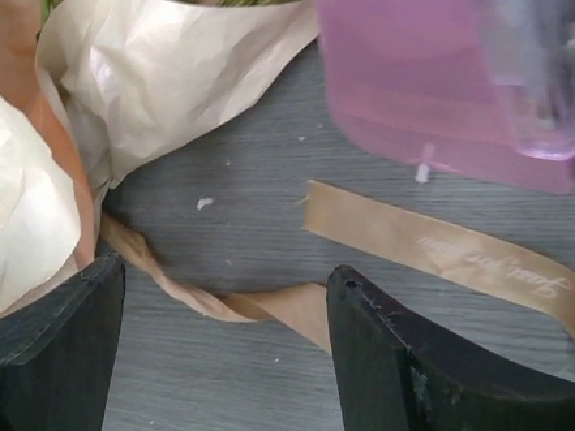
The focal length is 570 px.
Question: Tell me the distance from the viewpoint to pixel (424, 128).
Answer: 8.3 in

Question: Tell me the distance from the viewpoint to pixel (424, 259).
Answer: 11.0 in

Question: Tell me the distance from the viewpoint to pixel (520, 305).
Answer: 10.4 in

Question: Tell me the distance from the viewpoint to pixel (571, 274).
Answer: 9.8 in

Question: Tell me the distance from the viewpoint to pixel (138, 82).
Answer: 10.1 in

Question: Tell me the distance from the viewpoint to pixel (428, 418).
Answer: 3.0 in

